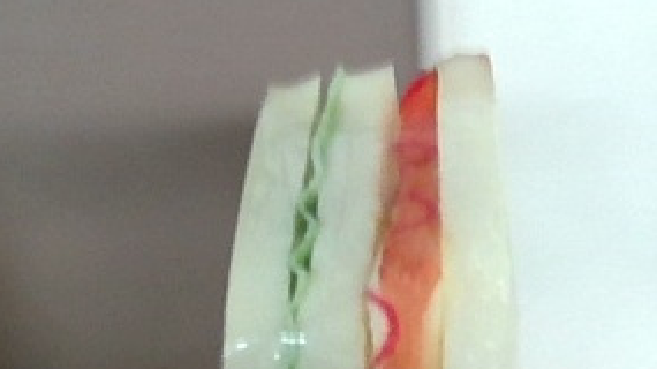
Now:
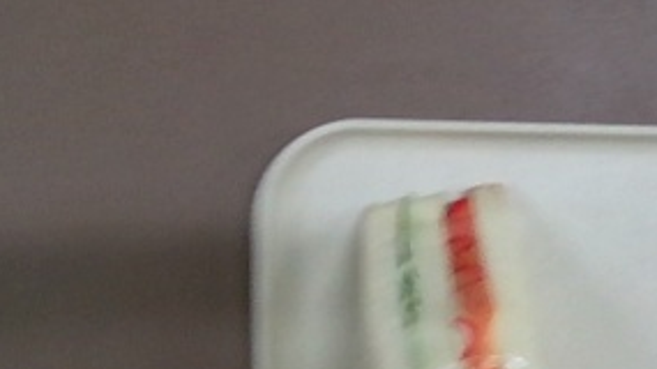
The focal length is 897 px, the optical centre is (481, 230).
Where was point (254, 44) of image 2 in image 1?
out of view
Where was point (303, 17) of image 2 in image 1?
out of view
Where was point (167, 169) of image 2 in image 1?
out of view
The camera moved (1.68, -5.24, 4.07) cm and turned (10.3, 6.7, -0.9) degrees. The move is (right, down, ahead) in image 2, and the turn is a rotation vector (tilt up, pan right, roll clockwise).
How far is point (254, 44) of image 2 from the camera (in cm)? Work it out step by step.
Same point in image 1: out of view, so can't triangulate
Depth ≈ 30.5 cm
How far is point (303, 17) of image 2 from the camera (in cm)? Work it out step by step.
Same point in image 1: out of view, so can't triangulate
Depth ≈ 30.6 cm
